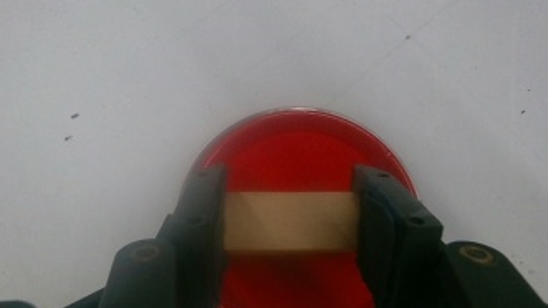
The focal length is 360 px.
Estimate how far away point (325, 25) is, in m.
0.145
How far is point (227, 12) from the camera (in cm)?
14.6
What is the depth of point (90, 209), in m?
0.127
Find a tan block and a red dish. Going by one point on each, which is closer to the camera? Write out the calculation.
Tan block: pixel (290, 221), depth ≈ 8.5 cm
Red dish: pixel (305, 153), depth ≈ 12.0 cm
Compare the depths: 8.5 < 12.0
Closer: tan block
